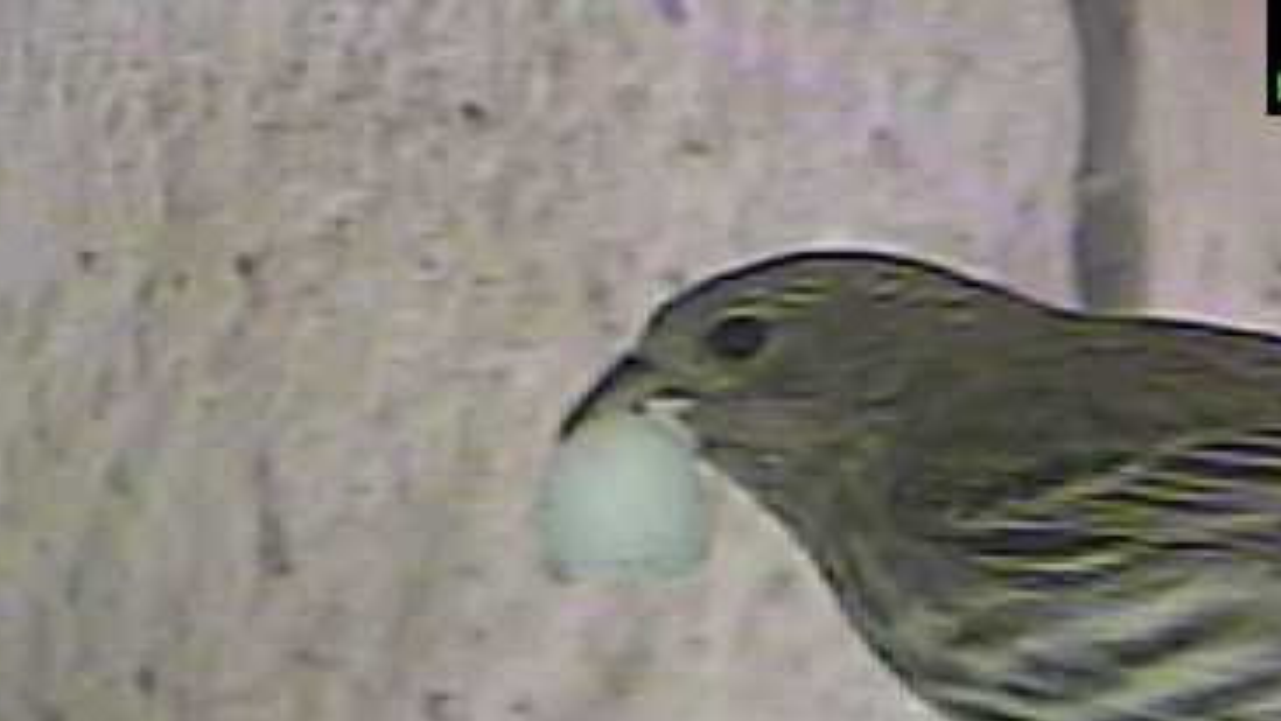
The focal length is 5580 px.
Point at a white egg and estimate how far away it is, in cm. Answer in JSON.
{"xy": [624, 502], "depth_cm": 46.0}
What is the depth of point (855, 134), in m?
0.512
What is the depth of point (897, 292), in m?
0.443
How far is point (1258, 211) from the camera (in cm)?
51.7
